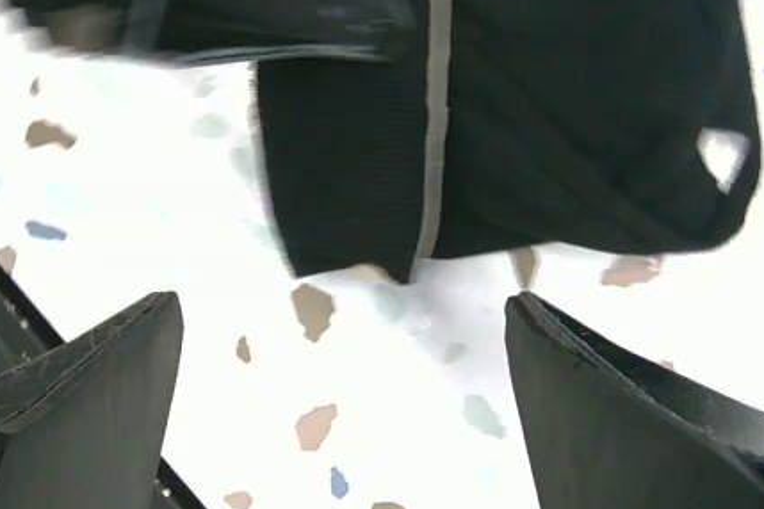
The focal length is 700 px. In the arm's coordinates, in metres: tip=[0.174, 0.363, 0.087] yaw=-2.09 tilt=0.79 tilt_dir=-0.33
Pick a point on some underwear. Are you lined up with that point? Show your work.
Underwear: at (563, 105)
Going straight down, the gripper lands at: (372, 269)
Offset right in the image: about 0.051 m
Offset up in the image: about 0.046 m
Image right, in the arm's axes = (cos(yaw), sin(yaw)) = (cos(-2.09), sin(-2.09)) = (-0.496, -0.868)
Image up, in the arm's axes = (-sin(yaw), cos(yaw)) = (0.868, -0.496)
Move = offset right * image right + offset up * image up = 0.051 * (-0.496, -0.868) + 0.046 * (0.868, -0.496) = (0.015, -0.067) m
New position = tip + move = (0.174, 0.363) + (0.015, -0.067) = (0.189, 0.296) m
Distance to move = sqrt(0.015^2 + (-0.067)^2) = 0.069 m
Lined up (within 0.02 m)? 0.069 >= 0.02, so no
